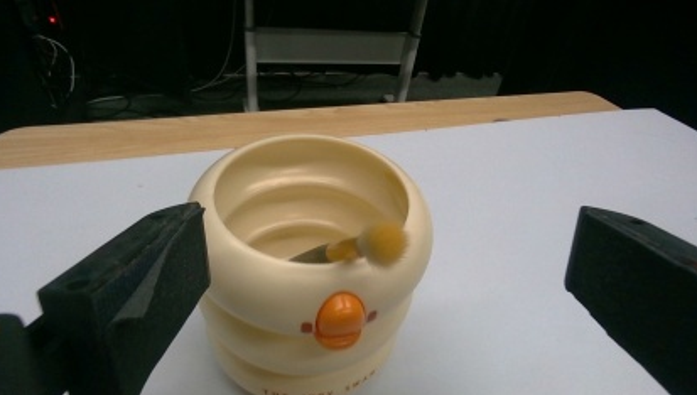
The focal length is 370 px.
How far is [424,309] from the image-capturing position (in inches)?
8.99

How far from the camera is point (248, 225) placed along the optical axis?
19.6cm

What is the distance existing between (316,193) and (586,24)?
142.3 centimetres

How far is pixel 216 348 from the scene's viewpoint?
16.8 centimetres

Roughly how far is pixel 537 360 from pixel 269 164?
18.9 cm

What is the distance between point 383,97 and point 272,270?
198.4 cm

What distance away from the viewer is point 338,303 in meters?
0.117

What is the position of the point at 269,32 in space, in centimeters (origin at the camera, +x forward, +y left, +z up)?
(147.2, 31.9, 66.1)

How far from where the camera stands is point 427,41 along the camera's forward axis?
2.104 meters

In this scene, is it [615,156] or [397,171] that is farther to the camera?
[615,156]

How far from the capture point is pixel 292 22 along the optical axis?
1.485 metres

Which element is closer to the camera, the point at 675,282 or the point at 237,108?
the point at 675,282

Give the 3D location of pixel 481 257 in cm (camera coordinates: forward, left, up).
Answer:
(26.8, -9.8, -4.4)

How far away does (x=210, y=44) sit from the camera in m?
1.475

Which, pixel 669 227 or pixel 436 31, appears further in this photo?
pixel 436 31

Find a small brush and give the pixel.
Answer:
(363, 245)

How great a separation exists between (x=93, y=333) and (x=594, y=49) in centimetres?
162.3

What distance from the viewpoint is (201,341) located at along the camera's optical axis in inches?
7.67
